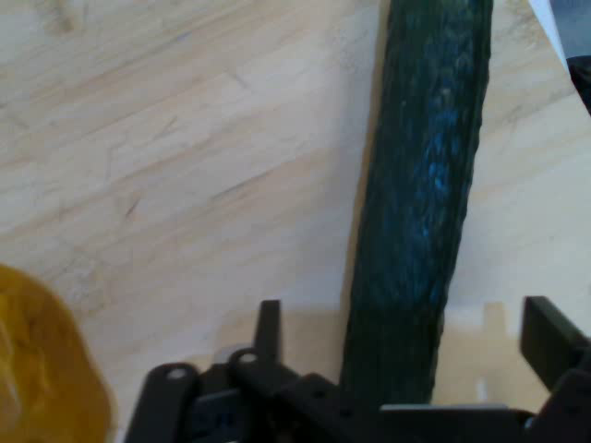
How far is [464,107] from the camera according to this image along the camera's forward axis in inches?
8.21

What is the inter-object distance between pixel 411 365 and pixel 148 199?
0.430 ft

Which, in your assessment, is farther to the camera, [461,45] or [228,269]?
[228,269]

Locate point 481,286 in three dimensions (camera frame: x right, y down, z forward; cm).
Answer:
(7.7, 2.7, 23.2)

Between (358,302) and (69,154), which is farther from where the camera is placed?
(69,154)

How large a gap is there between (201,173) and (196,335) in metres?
0.07

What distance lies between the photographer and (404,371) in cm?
20.2

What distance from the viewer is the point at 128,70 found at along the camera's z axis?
25.5 cm

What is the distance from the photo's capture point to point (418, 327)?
0.665ft

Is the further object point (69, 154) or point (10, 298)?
point (69, 154)

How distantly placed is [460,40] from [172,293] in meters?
0.15

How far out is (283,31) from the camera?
9.95 inches

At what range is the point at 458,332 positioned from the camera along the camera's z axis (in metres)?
0.23

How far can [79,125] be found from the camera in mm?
253

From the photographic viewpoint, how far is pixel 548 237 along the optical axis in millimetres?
233

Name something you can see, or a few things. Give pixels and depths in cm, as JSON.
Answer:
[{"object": "cucumber", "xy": [425, 185], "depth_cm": 20.6}, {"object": "board", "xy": [185, 139], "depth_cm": 24.9}]

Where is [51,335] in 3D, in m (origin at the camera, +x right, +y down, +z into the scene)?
(-0.093, 0.044, 0.214)

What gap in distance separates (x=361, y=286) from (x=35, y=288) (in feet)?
0.42
